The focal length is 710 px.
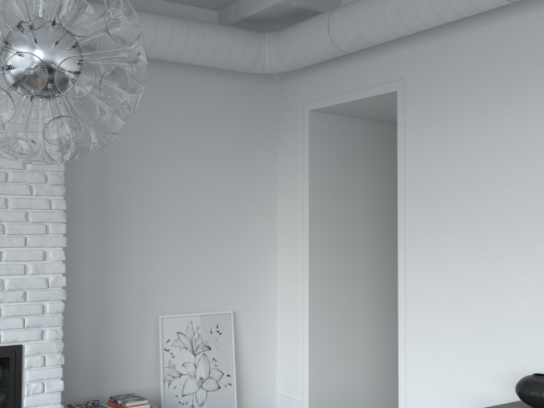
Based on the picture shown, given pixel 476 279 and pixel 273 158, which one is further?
pixel 273 158

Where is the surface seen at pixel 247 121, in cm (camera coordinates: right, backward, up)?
(-20, -571, 66)

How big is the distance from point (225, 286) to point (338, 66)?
1.88 meters

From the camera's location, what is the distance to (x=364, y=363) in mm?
5817

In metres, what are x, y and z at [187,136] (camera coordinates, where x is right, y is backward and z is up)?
(-0.64, -5.39, 0.51)

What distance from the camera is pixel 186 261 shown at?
535 cm

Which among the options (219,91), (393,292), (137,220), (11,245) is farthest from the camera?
(393,292)

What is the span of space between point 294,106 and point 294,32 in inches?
32.5

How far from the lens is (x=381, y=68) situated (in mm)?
4910

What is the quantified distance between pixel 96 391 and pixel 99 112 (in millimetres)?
3334

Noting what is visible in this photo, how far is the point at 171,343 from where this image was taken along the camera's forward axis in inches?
205

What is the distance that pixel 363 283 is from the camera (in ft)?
19.2

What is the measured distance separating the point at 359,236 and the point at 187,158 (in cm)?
155

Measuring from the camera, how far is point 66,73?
1718mm

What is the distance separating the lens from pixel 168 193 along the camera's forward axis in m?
5.28

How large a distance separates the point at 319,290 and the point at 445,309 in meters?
1.35

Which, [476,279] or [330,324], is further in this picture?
[330,324]

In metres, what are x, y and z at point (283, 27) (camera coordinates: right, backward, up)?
(0.09, -5.57, 1.37)

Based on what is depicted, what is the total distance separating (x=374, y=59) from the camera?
16.3 ft

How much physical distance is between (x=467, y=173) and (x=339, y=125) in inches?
64.5

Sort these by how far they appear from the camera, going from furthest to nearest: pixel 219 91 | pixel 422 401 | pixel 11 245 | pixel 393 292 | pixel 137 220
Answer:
pixel 393 292 > pixel 219 91 > pixel 137 220 > pixel 422 401 > pixel 11 245

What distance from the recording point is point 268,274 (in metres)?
5.78

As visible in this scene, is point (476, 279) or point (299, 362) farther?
point (299, 362)
